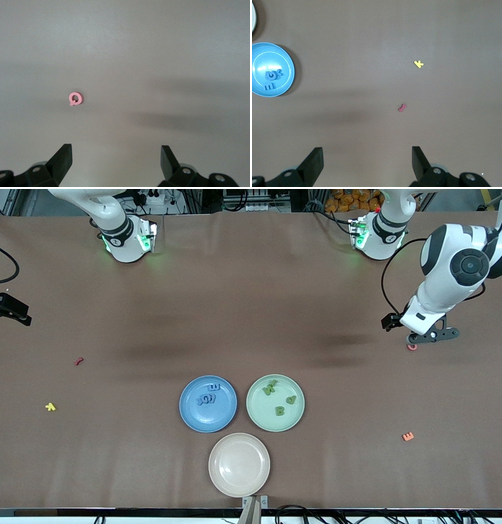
Depth reading at the yellow letter near (419, 63)? Answer in centimetres. Answer: Roughly 57.7 centimetres.
Distance between the spot at (485, 119) and the red letter near (402, 107) please
Answer in centimetres. Answer: Roughly 35.1 centimetres in a straight line.
I'd like the distance from the camera to the red letter near (402, 107). Answer in centimetres. Answer: Around 60.1 centimetres.
How much distance separates the camera from the blue plate near (285, 58)? Answer in centimetres. Answer: 55.5 centimetres.
When you look at this photo, can you tell me which of the two, the spot at (389, 167) or the spot at (280, 33), is positioned farther away from the camera that took it? Answer: Looks like the spot at (389, 167).
How distant is the yellow letter near (419, 63) from the blue plate near (285, 58)? Answer in centimetres. Answer: Around 50.0 centimetres, point to point.
I want to know how far the spot at (389, 167) is from the spot at (280, 33). Answer in centimetres. Answer: 67.7 centimetres
i need the depth for the spot at (428, 31)
Answer in centimetres. Answer: 56.5 centimetres.
